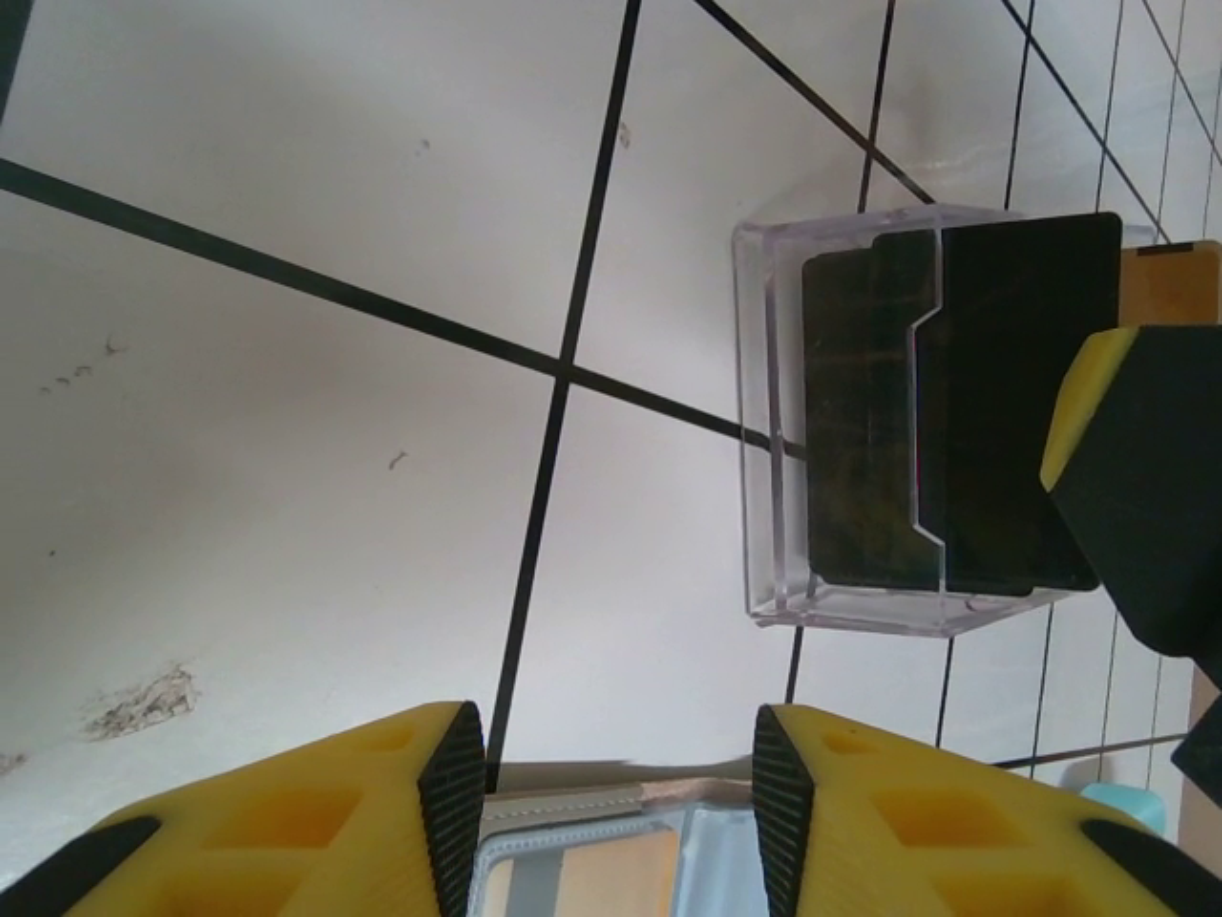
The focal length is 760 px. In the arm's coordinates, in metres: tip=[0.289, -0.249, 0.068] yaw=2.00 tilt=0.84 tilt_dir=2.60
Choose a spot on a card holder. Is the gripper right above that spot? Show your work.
Card holder: at (611, 870)
Going straight down, the gripper lands at: (394, 641)
Offset right in the image ≈ 0.051 m
Offset up in the image ≈ -0.061 m
Image right, in the arm's axes = (cos(yaw), sin(yaw)) = (cos(2.00), sin(2.00)) = (-0.416, 0.909)
Image up, in the arm's axes = (-sin(yaw), cos(yaw)) = (-0.909, -0.416)
Move = offset right * image right + offset up * image up = 0.051 * (-0.416, 0.909) + (-0.061) * (-0.909, -0.416) = (0.034, 0.072) m
Goal = tip + move = (0.289, -0.249) + (0.034, 0.072) = (0.323, -0.177) m
Length of the move = sqrt(0.034^2 + 0.072^2) = 0.080 m
Lined up (within 0.02 m)? 0.080 >= 0.02, so no
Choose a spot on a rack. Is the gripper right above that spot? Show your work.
Rack: at (764, 421)
Going straight down, the gripper lands at: (394, 641)
Offset right in the image ≈ 0.107 m
Offset up in the image ≈ 0.042 m
Image right, in the arm's axes = (cos(yaw), sin(yaw)) = (cos(2.00), sin(2.00)) = (-0.416, 0.909)
Image up, in the arm's axes = (-sin(yaw), cos(yaw)) = (-0.909, -0.416)
Move = offset right * image right + offset up * image up = 0.107 * (-0.416, 0.909) + 0.042 * (-0.909, -0.416) = (-0.083, 0.080) m
Goal = tip + move = (0.289, -0.249) + (-0.083, 0.080) = (0.206, -0.169) m
Length of the move = sqrt((-0.083)^2 + 0.080^2) = 0.115 m
Lined up (within 0.02 m)? 0.115 >= 0.02, so no
